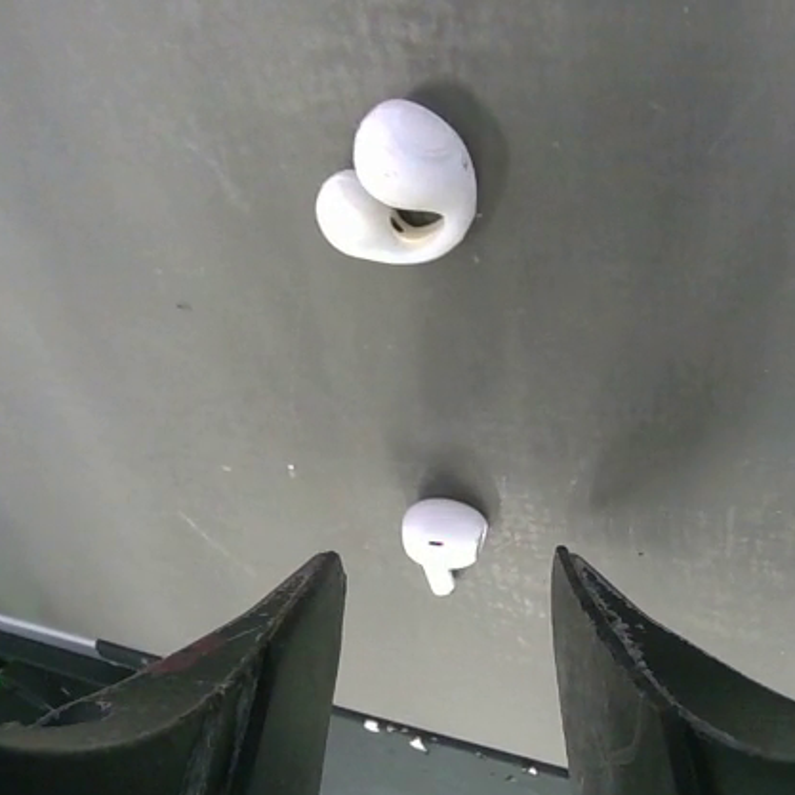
What distance separates the earbud at pixel (410, 157) from the camera? Tell me briefly.
Answer:
About 10.8 cm.
I need the width of the earbud at pixel (410, 157). Tell me briefly.
Answer:
About 2.0 cm across.
